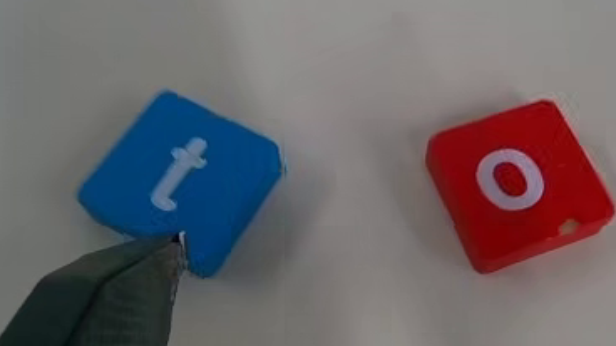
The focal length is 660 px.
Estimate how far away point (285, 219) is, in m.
0.155
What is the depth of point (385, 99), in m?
0.171
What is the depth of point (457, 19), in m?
0.185
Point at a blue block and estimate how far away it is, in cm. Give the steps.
Pixel: (193, 173)
Edges: (116, 144), (251, 216)
Span in the image = sqrt((251 - 116)**2 + (216 - 144)**2) = 153 px
Real span ~ 3.5 cm
Depth = focal length * real span / span in the image = 660 * 3.5 / 153 = 15.1 cm
